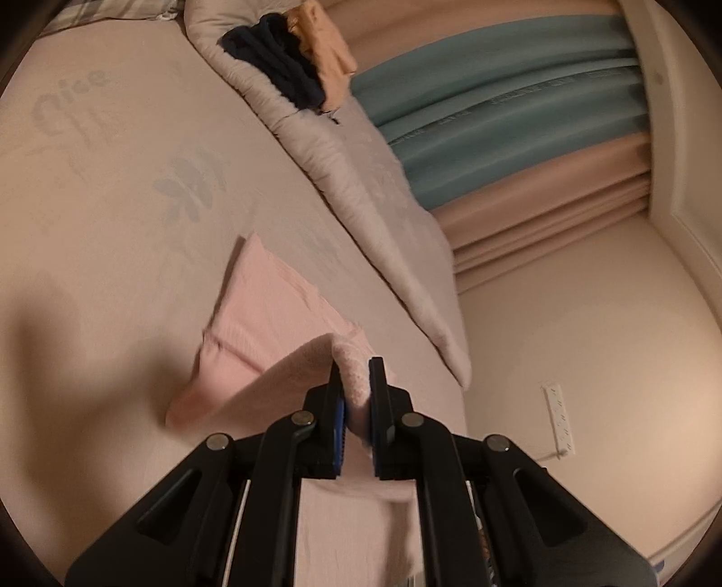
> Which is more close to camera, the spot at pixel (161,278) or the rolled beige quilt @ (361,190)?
The spot at pixel (161,278)
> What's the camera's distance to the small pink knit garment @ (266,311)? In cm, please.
About 32.4cm
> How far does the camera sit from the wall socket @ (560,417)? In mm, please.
About 1108mm
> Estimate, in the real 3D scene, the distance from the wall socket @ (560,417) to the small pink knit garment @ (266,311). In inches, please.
About 59.7in
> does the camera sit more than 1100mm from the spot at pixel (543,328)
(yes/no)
Yes
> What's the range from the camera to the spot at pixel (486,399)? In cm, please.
About 136.8cm
